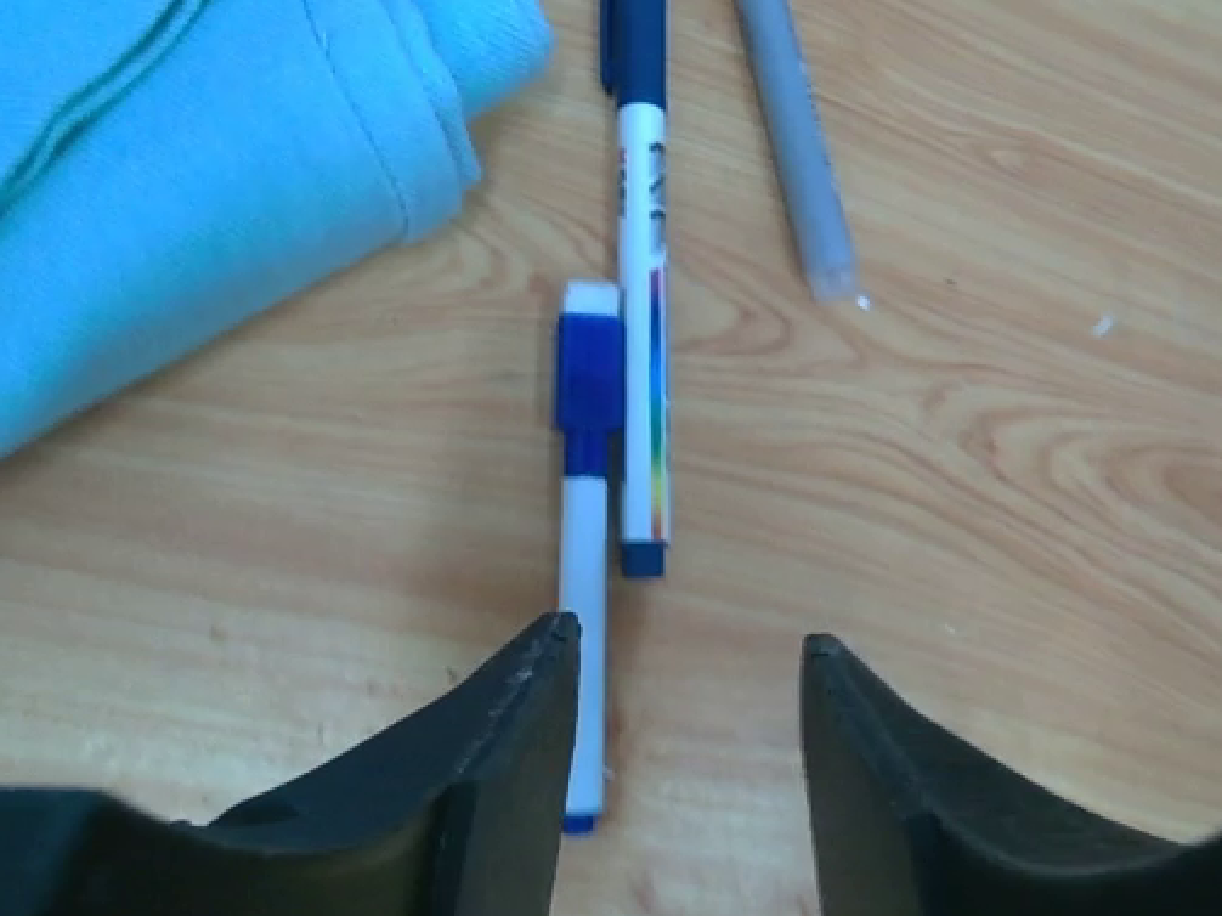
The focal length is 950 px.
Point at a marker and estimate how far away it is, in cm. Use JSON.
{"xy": [591, 404], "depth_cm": 19.1}
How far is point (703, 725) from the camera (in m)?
0.20
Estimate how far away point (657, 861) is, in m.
0.20
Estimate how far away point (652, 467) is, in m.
0.20
